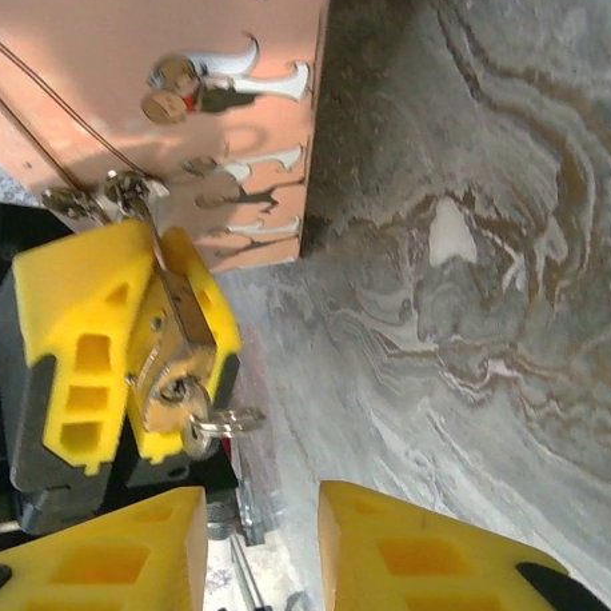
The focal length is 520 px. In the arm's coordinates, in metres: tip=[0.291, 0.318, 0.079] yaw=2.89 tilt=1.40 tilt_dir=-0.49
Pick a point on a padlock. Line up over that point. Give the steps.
Padlock: at (179, 356)
Where the gripper would land: (562, 473)
Offset right in the image ≈ -0.024 m
Offset up in the image ≈ 0.023 m
Image right, in the arm's axes = (cos(yaw), sin(yaw)) = (cos(2.89), sin(2.89)) = (-0.969, 0.249)
Image up, in the arm's axes = (-sin(yaw), cos(yaw)) = (-0.249, -0.969)
Move = offset right * image right + offset up * image up = -0.024 * (-0.969, 0.249) + 0.023 * (-0.249, -0.969) = (0.018, -0.028) m
New position = tip + move = (0.291, 0.318) + (0.018, -0.028) = (0.309, 0.290) m
Length of the move = sqrt(0.018^2 + (-0.028)^2) = 0.033 m
Lined up before moving (within 0.02 m)? 0.033 >= 0.02, so no
